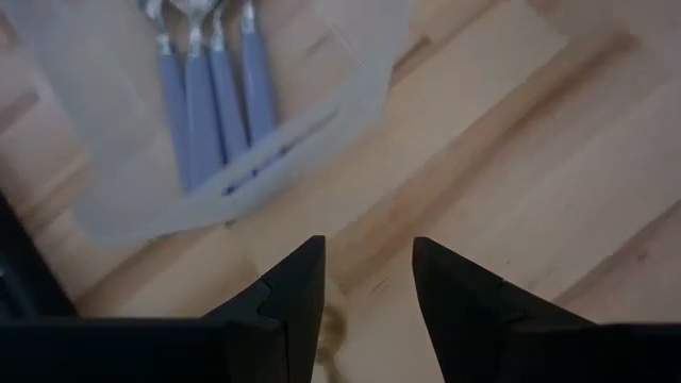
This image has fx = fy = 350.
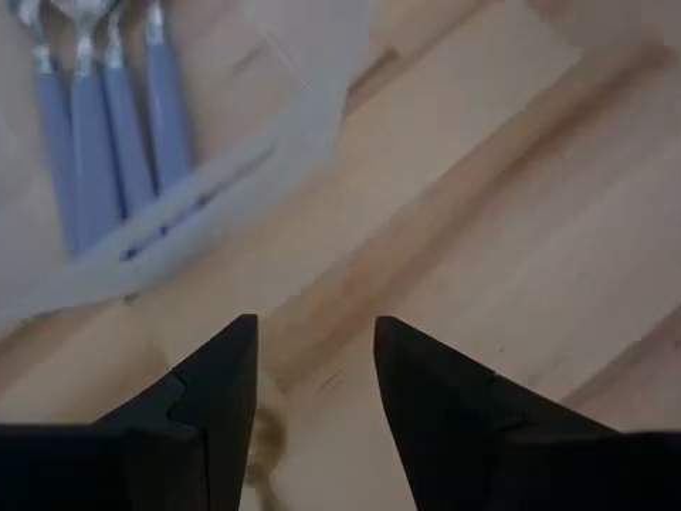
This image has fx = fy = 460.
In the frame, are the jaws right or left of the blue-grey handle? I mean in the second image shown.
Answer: right
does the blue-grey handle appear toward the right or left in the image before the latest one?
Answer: left
